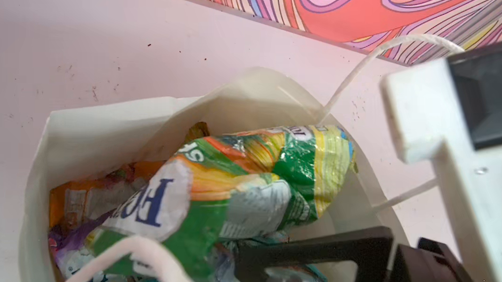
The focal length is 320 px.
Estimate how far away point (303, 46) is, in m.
0.700
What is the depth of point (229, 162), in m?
0.156
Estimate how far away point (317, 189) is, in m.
0.166
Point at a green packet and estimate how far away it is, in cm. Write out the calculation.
Position in the image: (242, 186)
Endpoints: (191, 141), (242, 238)
Size in the image = √((242 - 191)² + (238 - 141)²) = 110 px
Physical size ≈ 5.1 cm
Distance = focal length · physical size / size in the image = 320 · 5.1 / 110 = 14.8 cm
